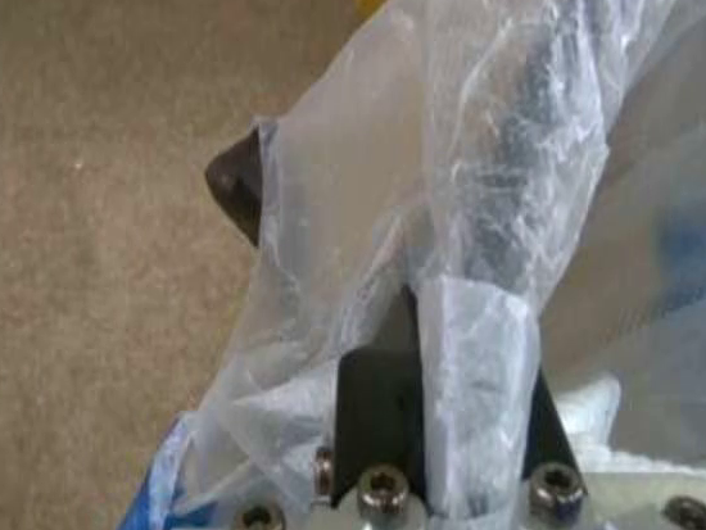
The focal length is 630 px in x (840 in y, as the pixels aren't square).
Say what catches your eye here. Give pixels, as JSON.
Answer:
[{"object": "liner", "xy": [483, 377]}]

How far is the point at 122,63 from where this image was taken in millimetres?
612

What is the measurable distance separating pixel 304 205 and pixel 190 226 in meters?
0.376

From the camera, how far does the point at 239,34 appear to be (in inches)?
27.63

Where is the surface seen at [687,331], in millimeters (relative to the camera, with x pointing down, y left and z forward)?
(16, -110, 203)

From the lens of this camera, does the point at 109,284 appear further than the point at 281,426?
Yes

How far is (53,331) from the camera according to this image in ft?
1.432

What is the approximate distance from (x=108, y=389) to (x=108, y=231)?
0.374 ft

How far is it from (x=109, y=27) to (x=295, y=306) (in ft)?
1.792

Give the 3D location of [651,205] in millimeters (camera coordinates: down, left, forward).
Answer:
(-13, -88, 185)

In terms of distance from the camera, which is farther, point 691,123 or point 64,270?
point 64,270

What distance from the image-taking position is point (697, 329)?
20.1cm

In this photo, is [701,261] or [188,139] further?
[188,139]

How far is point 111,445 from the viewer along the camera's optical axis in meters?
0.404

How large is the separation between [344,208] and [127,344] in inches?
13.10

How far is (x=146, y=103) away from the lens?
59.6 cm

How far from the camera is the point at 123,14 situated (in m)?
0.652

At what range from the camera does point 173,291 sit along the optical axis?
48.9cm
